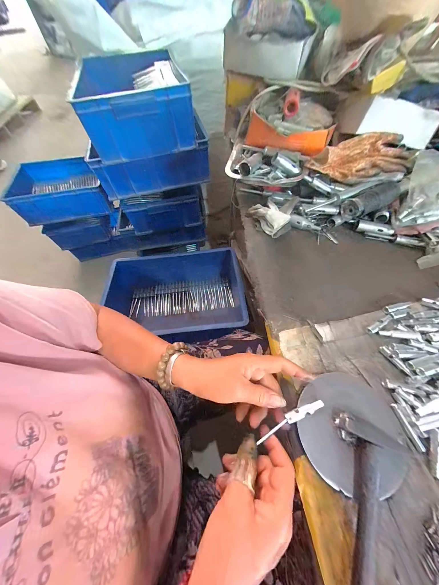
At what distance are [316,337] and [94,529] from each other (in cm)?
33.2

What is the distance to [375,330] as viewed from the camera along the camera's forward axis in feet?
1.030

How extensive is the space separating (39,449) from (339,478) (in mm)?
303

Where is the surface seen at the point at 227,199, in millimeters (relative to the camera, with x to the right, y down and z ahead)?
(48, -530, 1140)

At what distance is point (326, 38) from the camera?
436mm

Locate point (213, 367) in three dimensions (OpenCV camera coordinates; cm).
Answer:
(-0.8, 10.0, 26.4)

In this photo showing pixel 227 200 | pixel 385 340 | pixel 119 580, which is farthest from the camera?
pixel 227 200

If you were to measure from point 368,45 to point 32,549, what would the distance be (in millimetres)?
805

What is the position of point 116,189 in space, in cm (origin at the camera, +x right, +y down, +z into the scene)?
(-36.2, -36.1, 69.9)

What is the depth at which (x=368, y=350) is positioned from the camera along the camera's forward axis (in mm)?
307

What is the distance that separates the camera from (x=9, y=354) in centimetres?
18.3

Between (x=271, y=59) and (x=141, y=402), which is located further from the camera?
(x=271, y=59)

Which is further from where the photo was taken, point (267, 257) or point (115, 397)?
point (267, 257)

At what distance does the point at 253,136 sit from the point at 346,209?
0.866 feet

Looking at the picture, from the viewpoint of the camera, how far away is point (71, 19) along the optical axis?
0.589m

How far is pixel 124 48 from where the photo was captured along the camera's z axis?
623mm

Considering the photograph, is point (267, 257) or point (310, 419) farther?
point (267, 257)

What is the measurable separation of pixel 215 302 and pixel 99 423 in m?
0.505

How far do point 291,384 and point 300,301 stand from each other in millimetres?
141

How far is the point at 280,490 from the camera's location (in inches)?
7.73

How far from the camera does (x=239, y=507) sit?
18.9 centimetres

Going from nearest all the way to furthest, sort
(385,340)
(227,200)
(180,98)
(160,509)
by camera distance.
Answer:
(160,509), (385,340), (180,98), (227,200)

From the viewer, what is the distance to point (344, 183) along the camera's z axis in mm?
449
